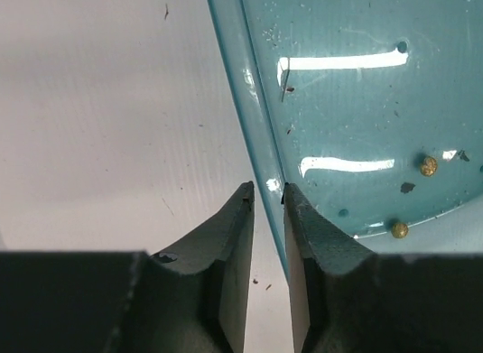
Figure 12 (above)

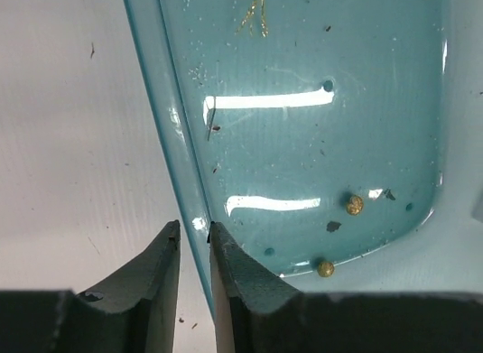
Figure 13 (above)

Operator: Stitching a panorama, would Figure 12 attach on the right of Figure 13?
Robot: no
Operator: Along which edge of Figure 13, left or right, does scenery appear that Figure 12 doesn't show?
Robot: right
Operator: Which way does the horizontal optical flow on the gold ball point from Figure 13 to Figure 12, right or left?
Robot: right
